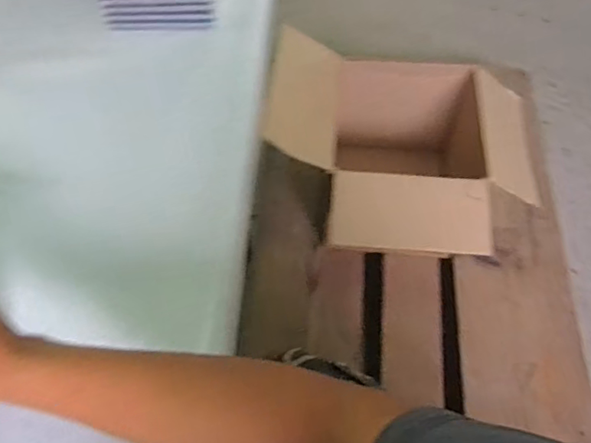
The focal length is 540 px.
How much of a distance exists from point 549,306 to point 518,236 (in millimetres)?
168

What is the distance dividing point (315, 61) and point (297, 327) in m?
0.531

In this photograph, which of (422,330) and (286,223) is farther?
(286,223)

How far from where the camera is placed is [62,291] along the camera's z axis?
48.1cm

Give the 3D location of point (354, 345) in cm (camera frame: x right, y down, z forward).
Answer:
(12.3, 25.7, 111.5)

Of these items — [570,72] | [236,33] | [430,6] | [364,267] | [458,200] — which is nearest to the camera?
[236,33]

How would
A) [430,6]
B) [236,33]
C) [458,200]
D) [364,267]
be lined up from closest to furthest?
[236,33] < [458,200] < [364,267] < [430,6]

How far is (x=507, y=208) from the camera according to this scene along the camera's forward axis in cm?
121.8

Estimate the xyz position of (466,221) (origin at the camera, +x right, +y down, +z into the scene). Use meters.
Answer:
(0.293, 0.000, 0.925)

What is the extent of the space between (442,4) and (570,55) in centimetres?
48.5

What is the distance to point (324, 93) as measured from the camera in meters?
1.039

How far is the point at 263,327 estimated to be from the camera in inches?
43.79

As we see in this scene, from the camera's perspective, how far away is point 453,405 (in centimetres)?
104.3

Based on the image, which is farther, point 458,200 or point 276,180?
point 276,180

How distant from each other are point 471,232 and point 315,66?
1.386ft

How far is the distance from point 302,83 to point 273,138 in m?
0.138

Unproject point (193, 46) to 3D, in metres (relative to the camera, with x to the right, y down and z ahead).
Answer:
(-0.116, -0.199, 0.610)

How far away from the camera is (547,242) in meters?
1.190

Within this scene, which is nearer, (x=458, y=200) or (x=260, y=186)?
(x=458, y=200)

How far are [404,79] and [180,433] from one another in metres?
1.025

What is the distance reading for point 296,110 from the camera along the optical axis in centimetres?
94.7

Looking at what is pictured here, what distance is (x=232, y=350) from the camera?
1.606 ft

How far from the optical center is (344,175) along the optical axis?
3.126ft
